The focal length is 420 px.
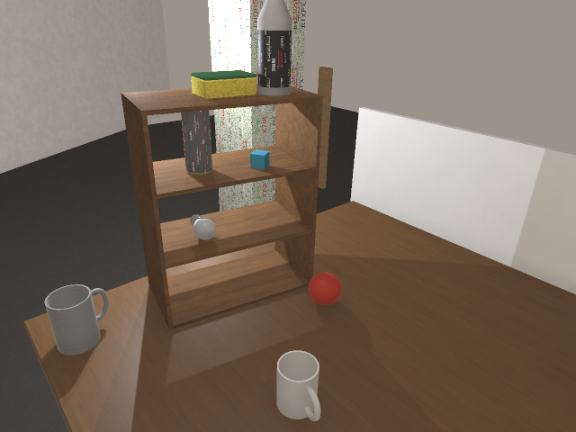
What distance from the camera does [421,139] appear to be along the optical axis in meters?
1.223

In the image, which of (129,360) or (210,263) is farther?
(210,263)

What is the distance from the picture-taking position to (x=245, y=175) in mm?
844

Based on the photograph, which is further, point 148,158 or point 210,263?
point 210,263

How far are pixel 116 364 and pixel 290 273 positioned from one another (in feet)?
1.460

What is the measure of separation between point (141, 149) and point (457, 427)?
0.702m

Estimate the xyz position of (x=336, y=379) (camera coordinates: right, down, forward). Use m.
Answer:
(0.087, 0.296, 0.764)

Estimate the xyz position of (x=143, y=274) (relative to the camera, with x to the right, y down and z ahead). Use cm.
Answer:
(-78.4, 32.0, 229.3)

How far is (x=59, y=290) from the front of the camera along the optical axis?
0.815 m

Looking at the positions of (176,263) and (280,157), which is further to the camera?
(280,157)

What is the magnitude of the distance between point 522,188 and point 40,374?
180.2 cm

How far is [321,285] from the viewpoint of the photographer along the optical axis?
923 millimetres

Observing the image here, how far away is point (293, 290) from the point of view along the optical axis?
100.4 cm

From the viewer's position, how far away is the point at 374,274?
1074 millimetres

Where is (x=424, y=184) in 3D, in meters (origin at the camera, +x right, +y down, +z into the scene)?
(0.406, -0.092, 1.257)

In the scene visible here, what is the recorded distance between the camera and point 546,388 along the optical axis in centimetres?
75.6

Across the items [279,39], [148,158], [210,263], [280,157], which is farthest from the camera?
[210,263]

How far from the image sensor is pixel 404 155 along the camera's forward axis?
1.282m

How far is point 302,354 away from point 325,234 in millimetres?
588

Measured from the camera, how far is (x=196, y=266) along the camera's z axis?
42.95 inches

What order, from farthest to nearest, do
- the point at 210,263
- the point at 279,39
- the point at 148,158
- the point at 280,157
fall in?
the point at 210,263
the point at 280,157
the point at 279,39
the point at 148,158

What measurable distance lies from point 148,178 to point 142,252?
188.9cm

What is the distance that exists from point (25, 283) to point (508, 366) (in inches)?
89.20
